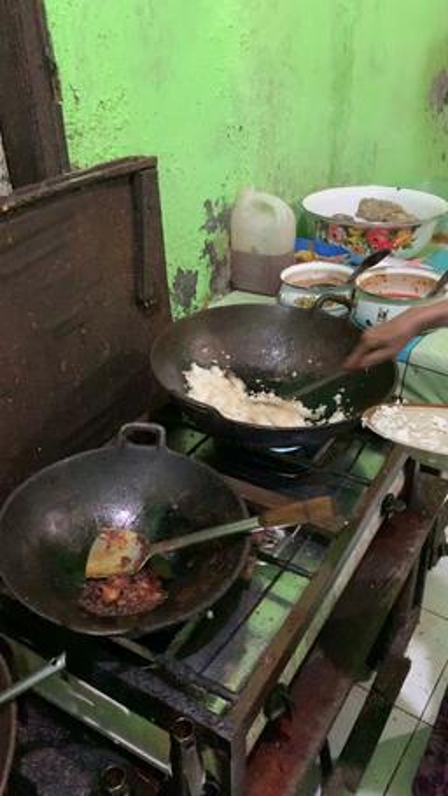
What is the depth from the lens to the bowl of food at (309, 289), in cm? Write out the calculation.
Edges: (280, 274), (350, 274)
Actual size across the view ~ 17.4 cm
Apparent size = 350 - 280 = 70 px
Focal length ~ 630 px
Depth = focal length * actual size / apparent size = 630 * 17.4 / 70 = 156.6 cm
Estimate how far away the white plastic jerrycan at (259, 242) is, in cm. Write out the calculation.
Edges: (267, 193), (256, 294)
Actual size across the view ~ 26.8 cm
Apparent size = sqrt((267 - 256)**2 + (294 - 193)**2) = 102 px
Depth = focal length * actual size / apparent size = 630 * 26.8 / 102 = 165.5 cm
